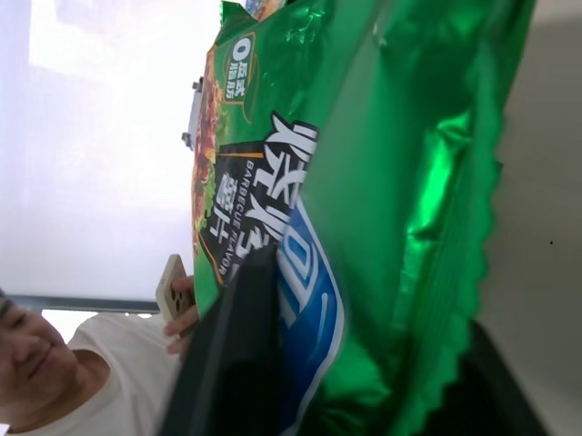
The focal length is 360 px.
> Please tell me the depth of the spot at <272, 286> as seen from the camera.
About 7.2 cm
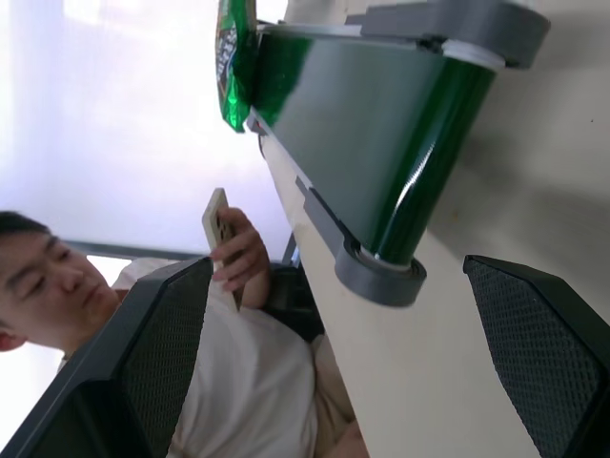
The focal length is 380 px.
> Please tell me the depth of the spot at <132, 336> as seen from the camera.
About 6.3 cm
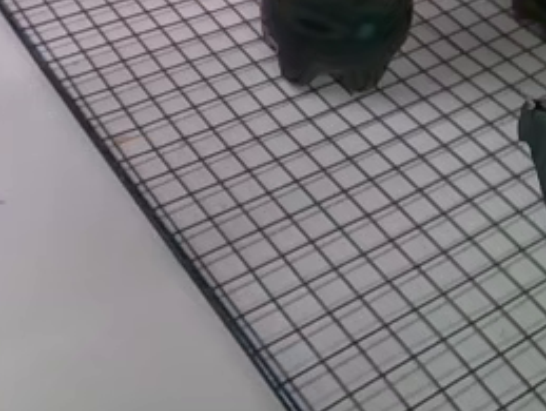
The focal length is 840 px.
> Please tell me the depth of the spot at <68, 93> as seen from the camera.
About 31.9 cm
